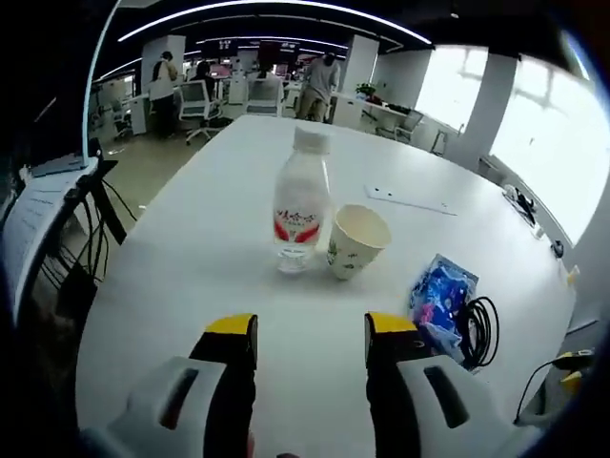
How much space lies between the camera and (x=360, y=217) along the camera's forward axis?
247mm

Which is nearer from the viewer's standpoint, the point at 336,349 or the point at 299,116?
the point at 336,349

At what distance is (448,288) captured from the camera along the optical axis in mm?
247

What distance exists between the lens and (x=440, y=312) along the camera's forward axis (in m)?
0.201

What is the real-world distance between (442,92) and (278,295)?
4382 millimetres

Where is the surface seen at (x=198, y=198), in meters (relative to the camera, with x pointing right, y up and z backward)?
(-0.210, 0.052, -0.332)

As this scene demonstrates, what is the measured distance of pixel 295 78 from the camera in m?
2.557

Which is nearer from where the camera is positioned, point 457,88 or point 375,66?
point 457,88

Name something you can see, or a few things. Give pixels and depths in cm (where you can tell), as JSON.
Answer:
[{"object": "white table", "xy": [191, 277], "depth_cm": 22.0}, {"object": "coiled black cable", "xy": [479, 330]}, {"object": "paper cup", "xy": [354, 240], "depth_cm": 20.4}, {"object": "blue packet", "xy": [440, 298], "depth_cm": 22.7}, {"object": "clear plastic bottle", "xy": [301, 210]}, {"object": "flat white sheet", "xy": [412, 198], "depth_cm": 47.0}]

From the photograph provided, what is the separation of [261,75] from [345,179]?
2.317 metres

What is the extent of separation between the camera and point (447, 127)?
257.7 cm

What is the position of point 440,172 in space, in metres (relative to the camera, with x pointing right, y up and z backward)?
(0.568, 0.240, -0.725)

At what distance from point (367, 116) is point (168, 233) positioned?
12.154 ft

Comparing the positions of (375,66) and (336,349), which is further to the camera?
(375,66)

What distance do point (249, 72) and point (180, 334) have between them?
344.4 centimetres

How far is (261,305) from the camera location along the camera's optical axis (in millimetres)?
216

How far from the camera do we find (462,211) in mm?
501

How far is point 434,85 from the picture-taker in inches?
108.61
